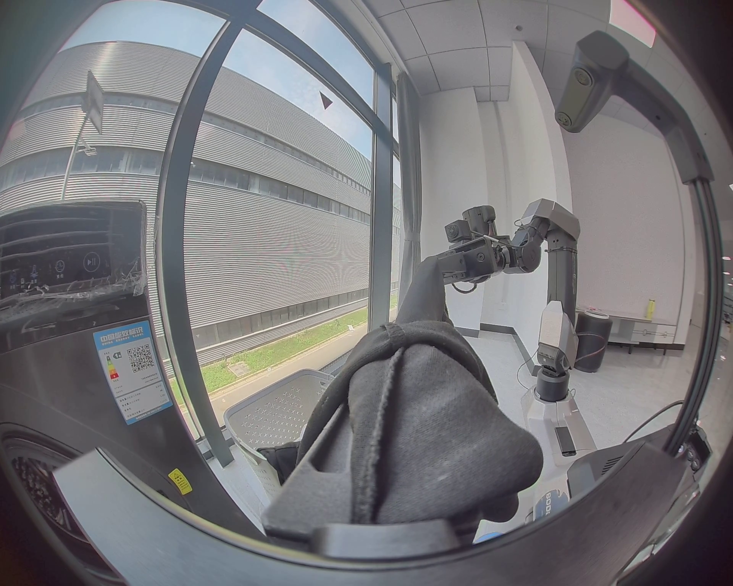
camera depth of the spot at [533, 381]: 1.2 m
less depth (the spot at [418, 210] vs the spot at [220, 181]): the spot at [220, 181]
camera range to the spot at [188, 353]: 0.4 m
the spot at [472, 149] depth value: 1.7 m
